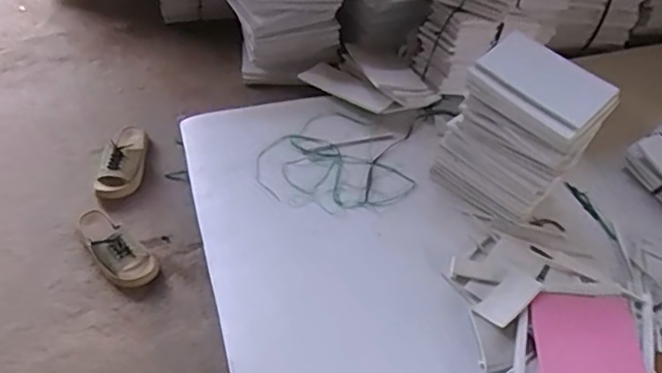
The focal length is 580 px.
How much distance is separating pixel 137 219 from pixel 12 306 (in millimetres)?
321

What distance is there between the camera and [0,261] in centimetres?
131.7

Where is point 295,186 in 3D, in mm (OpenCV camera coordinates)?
(-89, -1, 1450)

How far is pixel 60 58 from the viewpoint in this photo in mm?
1697

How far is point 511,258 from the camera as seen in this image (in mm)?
1368

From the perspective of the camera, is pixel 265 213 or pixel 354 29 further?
pixel 354 29

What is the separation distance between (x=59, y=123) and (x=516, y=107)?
44.99 inches

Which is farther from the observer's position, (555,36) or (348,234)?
(555,36)

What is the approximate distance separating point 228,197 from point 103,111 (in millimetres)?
444

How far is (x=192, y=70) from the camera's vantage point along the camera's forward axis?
1.645 metres

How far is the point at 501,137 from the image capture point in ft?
4.347

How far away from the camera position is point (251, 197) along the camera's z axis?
4.691ft

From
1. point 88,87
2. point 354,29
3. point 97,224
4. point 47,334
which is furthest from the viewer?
point 354,29

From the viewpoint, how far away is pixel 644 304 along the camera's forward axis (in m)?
1.316

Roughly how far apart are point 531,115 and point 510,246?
33.3cm

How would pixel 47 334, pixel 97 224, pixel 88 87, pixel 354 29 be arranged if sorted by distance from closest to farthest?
pixel 47 334 → pixel 97 224 → pixel 88 87 → pixel 354 29

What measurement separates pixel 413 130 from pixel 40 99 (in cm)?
101.6

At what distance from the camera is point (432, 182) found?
4.925 feet

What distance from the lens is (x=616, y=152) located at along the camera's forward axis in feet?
5.387

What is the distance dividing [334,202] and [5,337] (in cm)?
78.0

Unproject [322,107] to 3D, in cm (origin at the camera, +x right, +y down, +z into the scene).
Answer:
(-2.3, -21.5, 157.1)

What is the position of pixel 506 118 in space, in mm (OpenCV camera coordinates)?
(389, -150, 1284)
